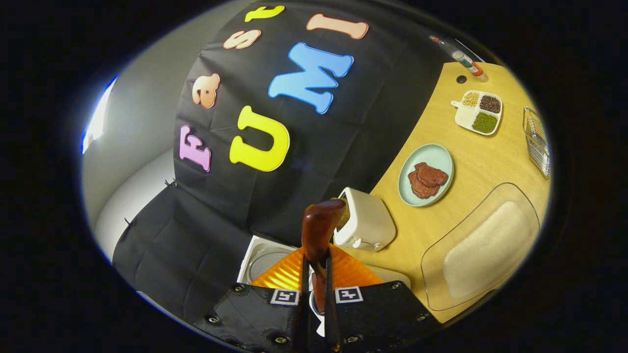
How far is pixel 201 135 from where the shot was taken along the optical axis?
2.382 feet

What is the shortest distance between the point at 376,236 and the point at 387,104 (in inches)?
23.34

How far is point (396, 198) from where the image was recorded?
520 mm

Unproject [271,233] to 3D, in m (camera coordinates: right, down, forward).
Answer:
(-0.326, 0.452, 1.056)

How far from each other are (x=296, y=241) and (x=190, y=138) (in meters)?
1.113

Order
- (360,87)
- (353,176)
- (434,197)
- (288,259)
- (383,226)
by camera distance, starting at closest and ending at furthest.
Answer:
(288,259)
(434,197)
(383,226)
(360,87)
(353,176)

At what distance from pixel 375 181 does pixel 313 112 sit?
1.587ft

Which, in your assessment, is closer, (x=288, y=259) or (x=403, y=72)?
(x=288, y=259)

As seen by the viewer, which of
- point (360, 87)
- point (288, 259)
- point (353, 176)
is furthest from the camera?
point (353, 176)

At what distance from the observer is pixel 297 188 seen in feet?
2.762

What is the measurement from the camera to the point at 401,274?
293 millimetres

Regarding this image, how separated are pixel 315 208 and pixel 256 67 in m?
0.815

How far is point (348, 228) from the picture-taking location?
432 millimetres

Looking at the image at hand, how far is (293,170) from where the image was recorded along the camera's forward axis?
0.791 meters

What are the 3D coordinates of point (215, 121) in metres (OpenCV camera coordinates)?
(-0.553, -0.358, 0.682)

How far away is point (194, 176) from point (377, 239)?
1.173 metres

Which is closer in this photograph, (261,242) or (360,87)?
(261,242)

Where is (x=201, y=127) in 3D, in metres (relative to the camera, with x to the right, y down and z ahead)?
(-0.681, -0.343, 0.702)

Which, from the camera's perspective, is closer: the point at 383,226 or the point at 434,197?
the point at 434,197

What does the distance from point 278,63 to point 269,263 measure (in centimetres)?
90.0

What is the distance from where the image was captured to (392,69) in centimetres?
46.2

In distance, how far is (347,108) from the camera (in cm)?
60.5

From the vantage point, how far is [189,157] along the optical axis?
31.89 inches
